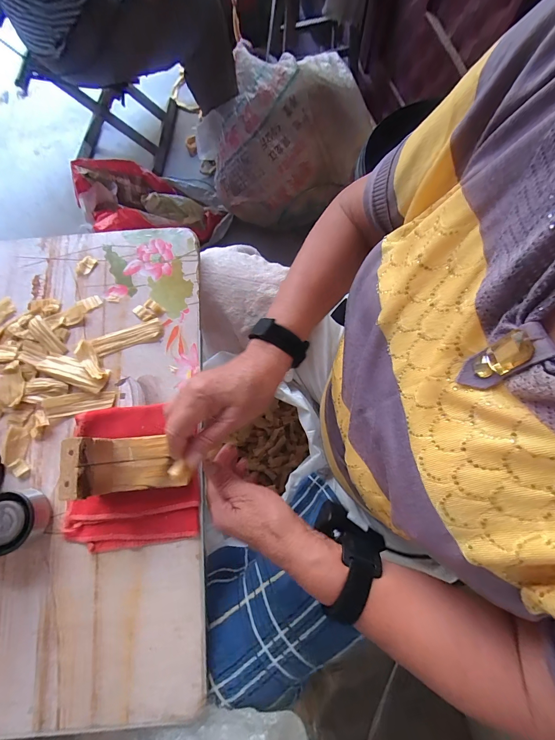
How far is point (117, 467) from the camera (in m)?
0.311
